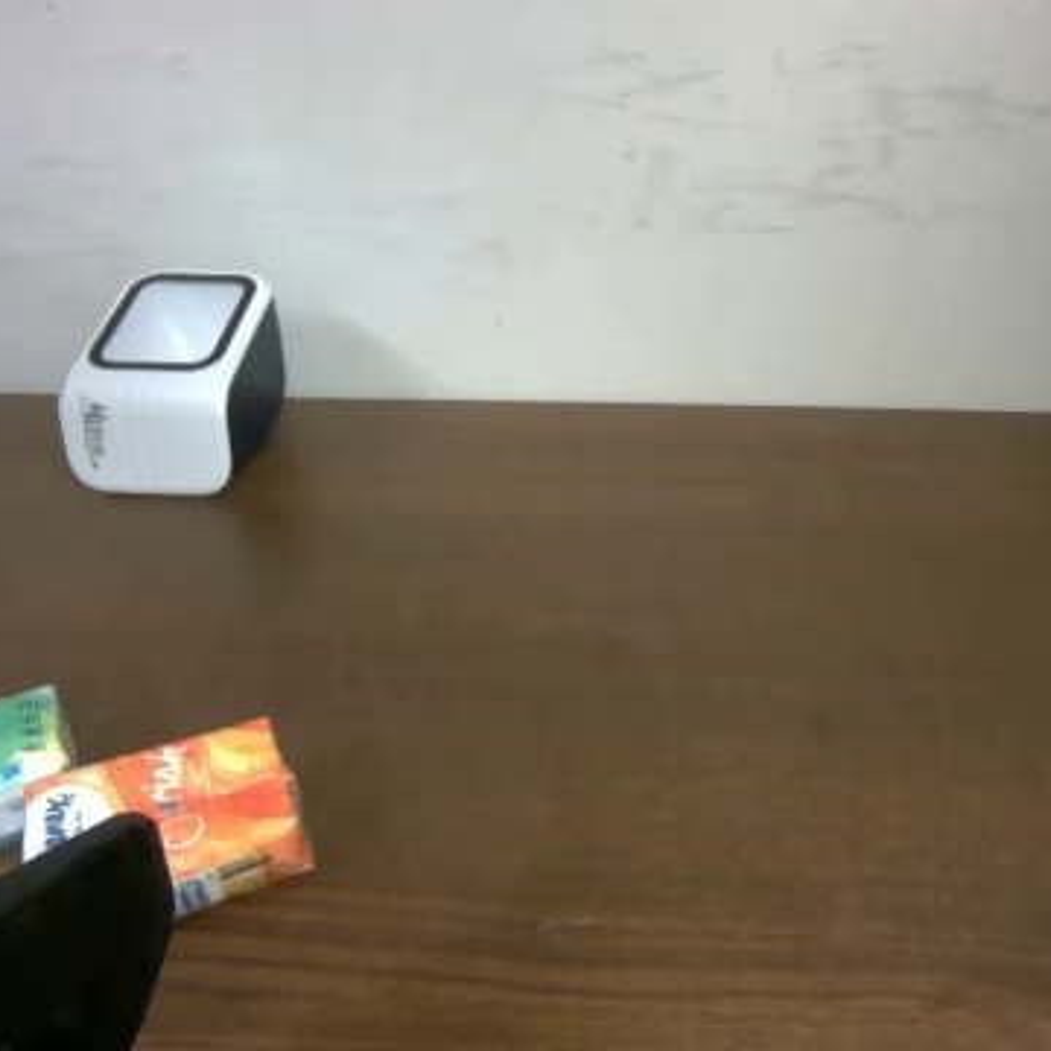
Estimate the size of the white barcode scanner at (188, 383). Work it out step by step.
True size ≈ 12.0 cm
Edges: (65, 383), (284, 383)
Size in the image = 284 - 65 = 219 px
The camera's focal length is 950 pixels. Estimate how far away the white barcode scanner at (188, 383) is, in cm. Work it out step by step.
Depth = focal length × true size / size in the image = 950 × 12.0 / 219 = 52.1 cm
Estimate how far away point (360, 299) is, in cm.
60.4
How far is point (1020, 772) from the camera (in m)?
0.340
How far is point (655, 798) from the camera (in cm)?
32.8
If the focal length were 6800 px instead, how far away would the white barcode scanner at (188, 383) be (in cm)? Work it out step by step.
Depth = focal length × true size / size in the image = 6800 × 12.0 / 219 = 372.6 cm
